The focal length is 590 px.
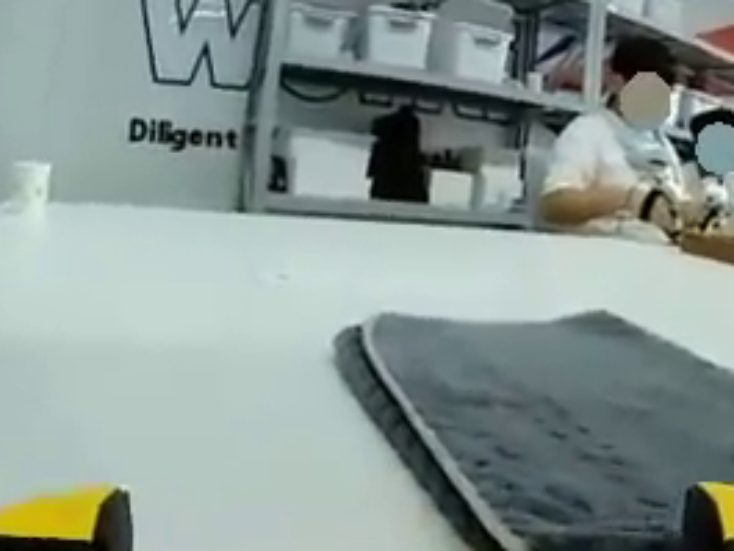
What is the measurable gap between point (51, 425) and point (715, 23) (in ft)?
15.553

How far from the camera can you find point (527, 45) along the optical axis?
314.2 centimetres

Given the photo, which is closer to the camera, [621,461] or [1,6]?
[621,461]

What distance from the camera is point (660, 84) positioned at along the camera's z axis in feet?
5.040

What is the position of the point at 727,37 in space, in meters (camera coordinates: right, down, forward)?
(2.726, -1.781, 3.623)

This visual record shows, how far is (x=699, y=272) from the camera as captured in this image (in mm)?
946

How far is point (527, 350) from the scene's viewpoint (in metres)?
0.377

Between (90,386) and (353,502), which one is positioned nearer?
(353,502)

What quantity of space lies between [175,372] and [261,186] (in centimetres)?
206.7

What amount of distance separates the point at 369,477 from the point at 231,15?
278.0 cm

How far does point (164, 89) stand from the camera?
257.2 cm

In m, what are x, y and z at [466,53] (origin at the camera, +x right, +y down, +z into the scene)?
(0.421, -0.944, 2.379)

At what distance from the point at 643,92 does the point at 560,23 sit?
1.846 meters

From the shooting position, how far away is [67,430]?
0.796 ft

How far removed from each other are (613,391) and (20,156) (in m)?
2.632

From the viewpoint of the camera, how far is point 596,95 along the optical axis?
2567 millimetres

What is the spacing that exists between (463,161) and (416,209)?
0.617 metres

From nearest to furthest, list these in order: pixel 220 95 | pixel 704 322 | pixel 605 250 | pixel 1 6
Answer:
pixel 704 322 → pixel 605 250 → pixel 1 6 → pixel 220 95

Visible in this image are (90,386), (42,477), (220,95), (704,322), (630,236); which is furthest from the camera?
(220,95)

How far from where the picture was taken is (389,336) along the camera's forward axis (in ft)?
1.220

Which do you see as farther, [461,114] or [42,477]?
[461,114]

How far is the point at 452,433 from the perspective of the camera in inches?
10.26

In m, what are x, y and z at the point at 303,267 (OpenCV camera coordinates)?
(-0.074, -0.009, 0.686)
